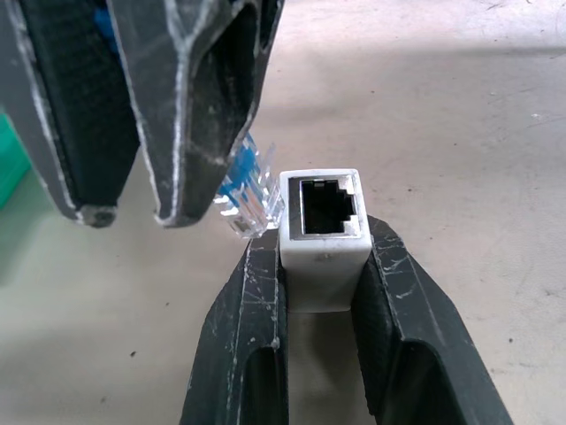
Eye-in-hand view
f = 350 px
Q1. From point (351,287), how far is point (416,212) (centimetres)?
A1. 4.0

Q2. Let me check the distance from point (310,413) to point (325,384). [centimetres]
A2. 0.7

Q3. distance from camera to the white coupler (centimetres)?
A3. 6.8

